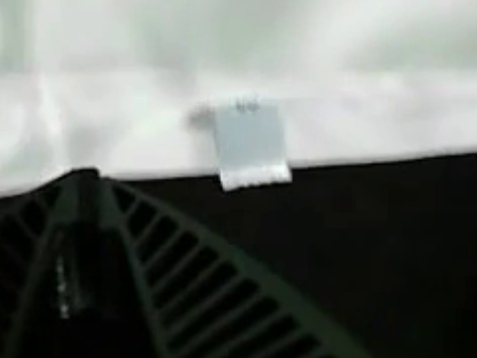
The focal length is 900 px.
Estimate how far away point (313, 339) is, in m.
0.095
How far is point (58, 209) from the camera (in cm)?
12.1
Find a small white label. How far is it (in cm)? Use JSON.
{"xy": [253, 146], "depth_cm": 18.1}
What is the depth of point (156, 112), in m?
0.177
